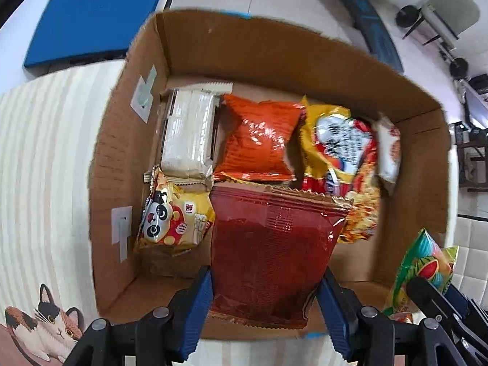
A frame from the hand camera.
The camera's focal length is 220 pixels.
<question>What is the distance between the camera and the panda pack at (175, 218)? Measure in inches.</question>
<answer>7.4 in</answer>
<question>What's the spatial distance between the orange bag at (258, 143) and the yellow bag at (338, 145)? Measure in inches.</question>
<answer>3.5 in</answer>
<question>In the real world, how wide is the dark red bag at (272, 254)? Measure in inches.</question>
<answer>2.2 in</answer>
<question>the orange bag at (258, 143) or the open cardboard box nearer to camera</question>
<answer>the open cardboard box</answer>
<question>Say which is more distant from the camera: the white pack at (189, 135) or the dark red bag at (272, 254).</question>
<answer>the white pack</answer>
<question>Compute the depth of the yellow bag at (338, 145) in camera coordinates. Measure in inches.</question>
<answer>8.7 in</answer>
